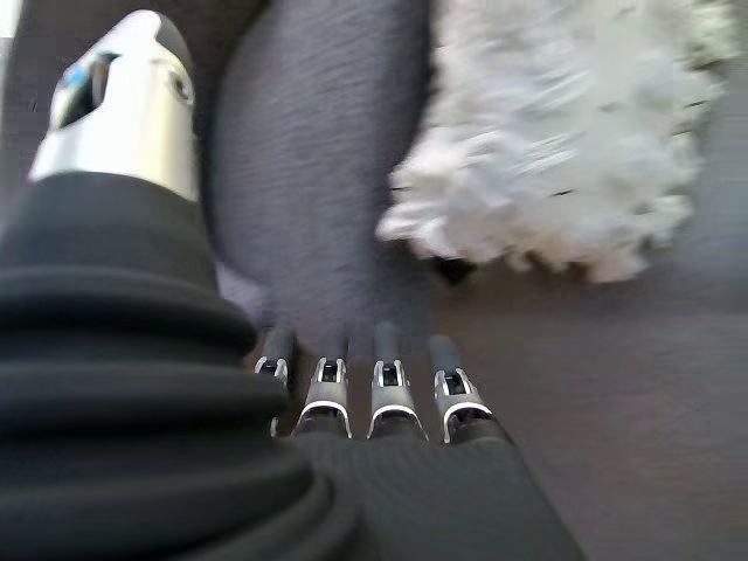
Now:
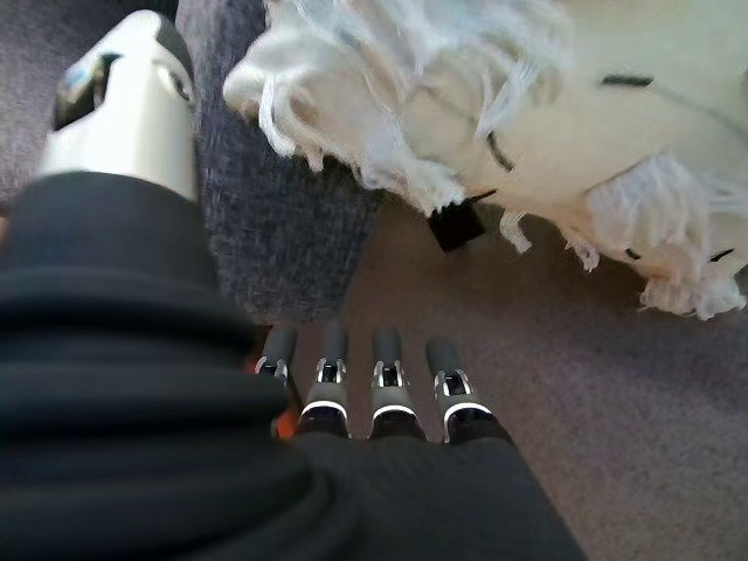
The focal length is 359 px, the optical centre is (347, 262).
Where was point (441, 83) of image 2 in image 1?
[491, 203]
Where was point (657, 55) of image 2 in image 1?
[565, 174]
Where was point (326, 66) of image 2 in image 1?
[441, 206]
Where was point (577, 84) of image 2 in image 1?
[540, 190]
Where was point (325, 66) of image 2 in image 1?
[440, 206]
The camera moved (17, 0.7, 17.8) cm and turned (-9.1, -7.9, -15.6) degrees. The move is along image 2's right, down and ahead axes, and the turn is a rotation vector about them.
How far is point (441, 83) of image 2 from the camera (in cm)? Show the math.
In image 1: (491, 203)
Lens distortion: small
Corrected for the turn = (491, 203) rotated by (9.1, 7.9, 15.6) degrees = (578, 190)
Shift in x = 578 - 441 = 137 px
Pixels from centre = 578 - 347 = 231 px
Depth = (focal length * move right - pixels from centre * move ahead) / shift = (359 * 17 - 231 * 17.8) / 137 = (6103 - 4111.8) / 137 = 1991.2 / 137 = 14.5 cm
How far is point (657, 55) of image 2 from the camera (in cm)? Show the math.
In image 1: (565, 174)
Lens distortion: small
Corrected for the turn = (565, 174) rotated by (9.1, 7.9, 15.6) degrees = (678, 178)
Shift in y = 178 - 55 = 123 px
Pixels from centre = 178 - 262 = -84 px
Depth = (focal length * move down - pixels from centre * move ahead) / shift = (359 * 0.7 - (-84) * 17.8) / 123 = (251.3 - (-1495.2)) / 123 = 1746.5 / 123 = 14.2 cm
